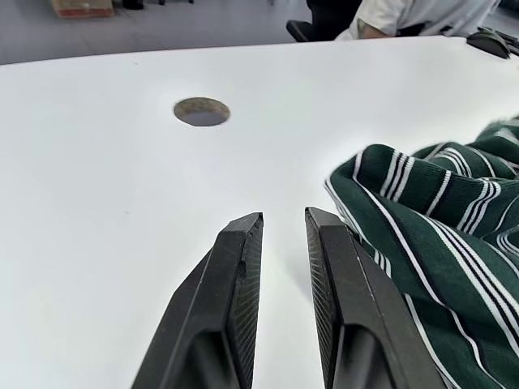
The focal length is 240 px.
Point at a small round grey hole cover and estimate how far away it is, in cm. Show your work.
Pixel: (201, 111)
Edge pixels: (173, 111), (229, 111)
Size in the image = 229 - 173 = 56 px
Actual size ≈ 6.3 cm
Distance from the camera = focal length * actual size / size in the image = 240 * 6.3 / 56 = 27.0 cm
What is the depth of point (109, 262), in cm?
16.0
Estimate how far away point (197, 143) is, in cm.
24.9
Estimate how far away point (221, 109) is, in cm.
29.3
